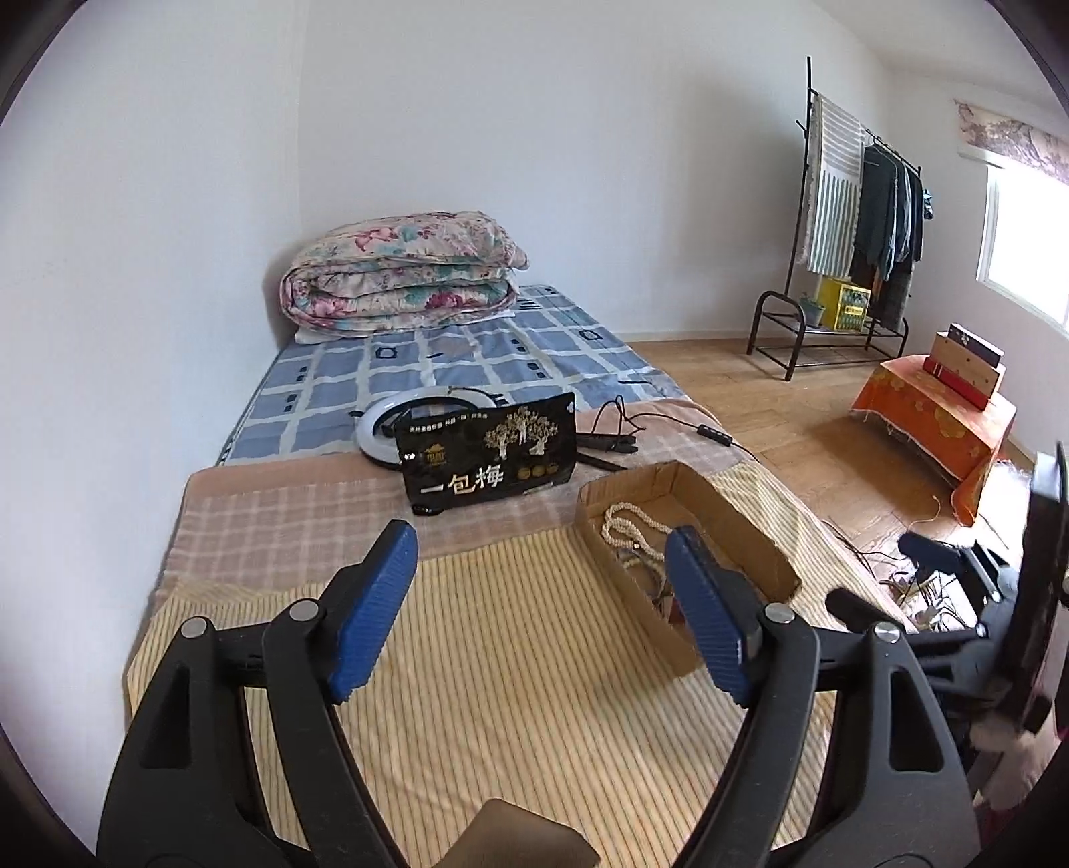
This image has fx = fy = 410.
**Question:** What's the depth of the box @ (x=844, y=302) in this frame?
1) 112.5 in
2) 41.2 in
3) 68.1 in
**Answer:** 3

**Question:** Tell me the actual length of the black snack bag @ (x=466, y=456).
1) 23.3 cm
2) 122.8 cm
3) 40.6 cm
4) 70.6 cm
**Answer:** 1

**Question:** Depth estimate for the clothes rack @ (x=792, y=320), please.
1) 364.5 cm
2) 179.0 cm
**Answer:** 2

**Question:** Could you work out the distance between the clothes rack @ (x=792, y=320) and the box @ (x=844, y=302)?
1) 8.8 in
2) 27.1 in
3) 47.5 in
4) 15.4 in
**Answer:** 4

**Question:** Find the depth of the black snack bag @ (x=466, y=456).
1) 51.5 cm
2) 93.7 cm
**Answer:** 1

